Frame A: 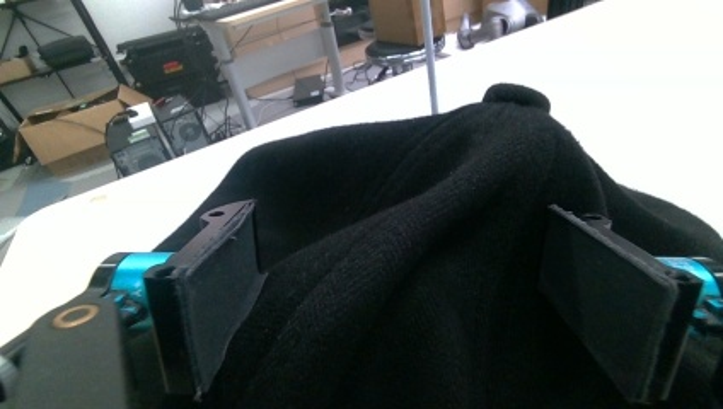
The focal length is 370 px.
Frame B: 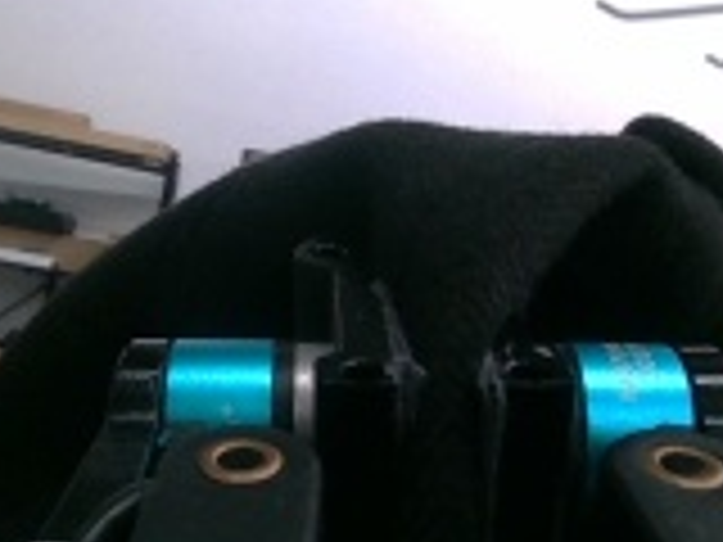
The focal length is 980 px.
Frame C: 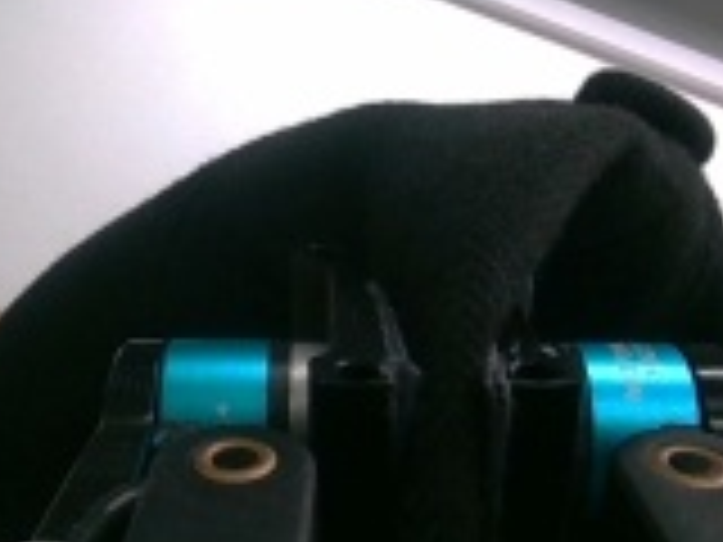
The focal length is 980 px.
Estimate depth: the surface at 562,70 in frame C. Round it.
Depth: 3.6 metres.

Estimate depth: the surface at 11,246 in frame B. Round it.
3.1 metres from the camera.

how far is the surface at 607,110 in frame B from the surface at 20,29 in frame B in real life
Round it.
2.0 metres or so.

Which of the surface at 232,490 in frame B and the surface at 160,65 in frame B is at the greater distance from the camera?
The surface at 160,65 in frame B, by depth.

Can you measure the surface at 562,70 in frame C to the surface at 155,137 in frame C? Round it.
Close to 1.5 metres.

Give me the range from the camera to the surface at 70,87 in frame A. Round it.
Somewhere near 2.5 metres.

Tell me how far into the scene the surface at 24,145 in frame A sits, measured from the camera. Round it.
Approximately 2.3 metres.

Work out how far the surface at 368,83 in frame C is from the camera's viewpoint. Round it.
The depth is 3.5 metres.

